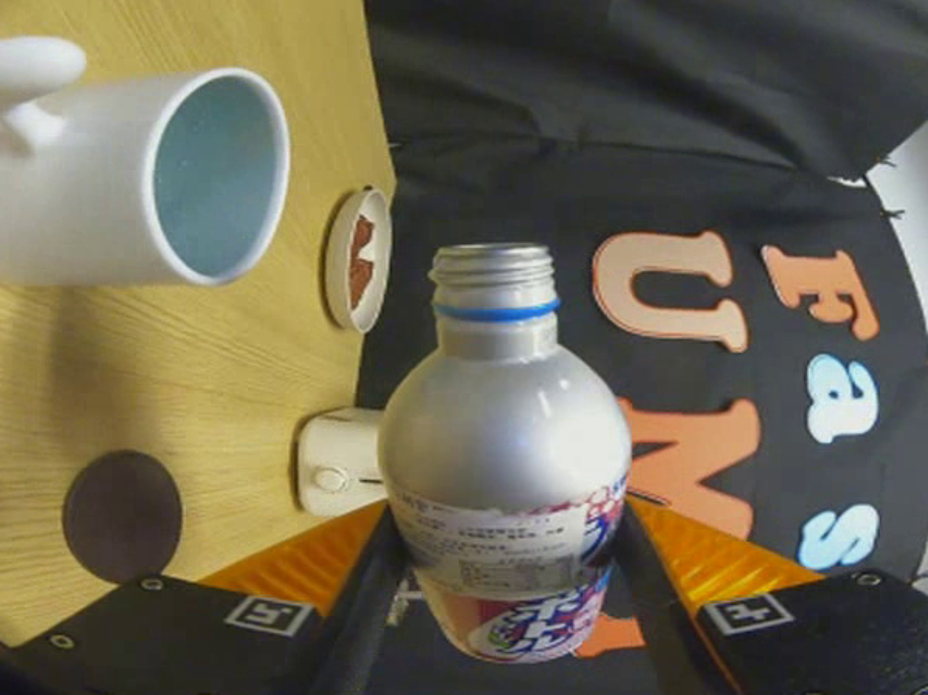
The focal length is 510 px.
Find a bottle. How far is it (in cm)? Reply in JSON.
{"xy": [507, 448], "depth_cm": 10.2}
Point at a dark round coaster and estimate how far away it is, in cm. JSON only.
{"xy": [121, 505], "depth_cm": 17.7}
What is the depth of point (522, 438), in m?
0.103
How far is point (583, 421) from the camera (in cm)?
10.9
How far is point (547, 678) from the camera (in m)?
0.641
